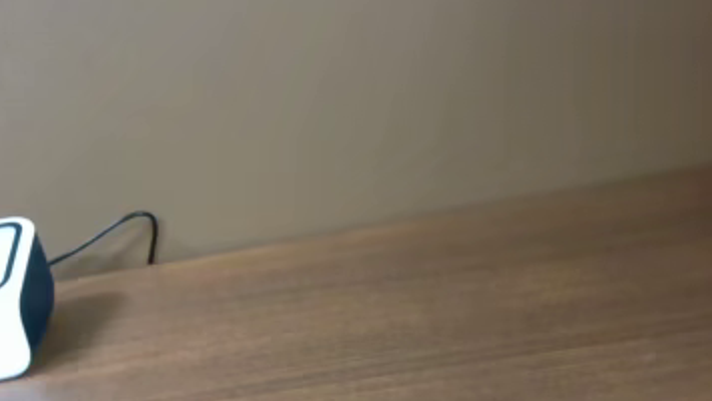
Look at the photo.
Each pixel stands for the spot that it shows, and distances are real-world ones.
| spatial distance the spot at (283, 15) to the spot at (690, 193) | 40cm |
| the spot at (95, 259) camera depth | 63cm |
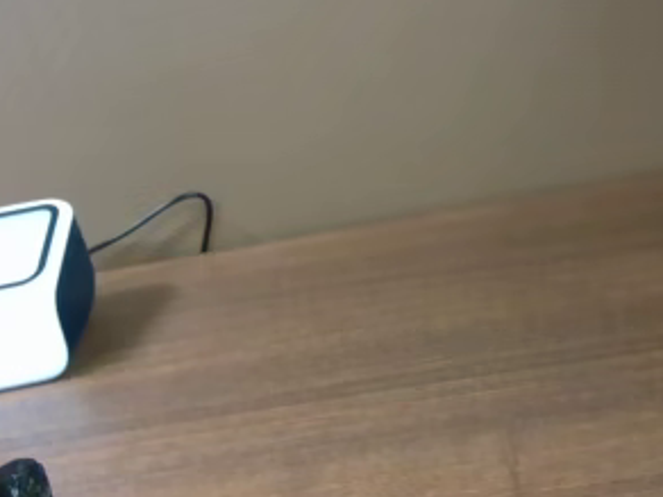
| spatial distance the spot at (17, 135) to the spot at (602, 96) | 48cm |
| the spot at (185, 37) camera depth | 58cm |
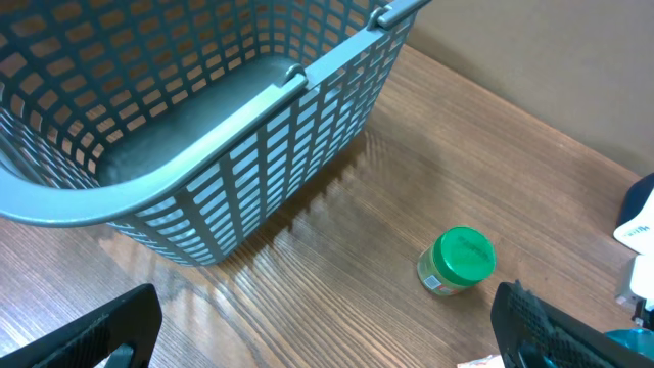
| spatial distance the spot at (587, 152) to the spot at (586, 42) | 20cm |
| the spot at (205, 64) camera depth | 52cm |
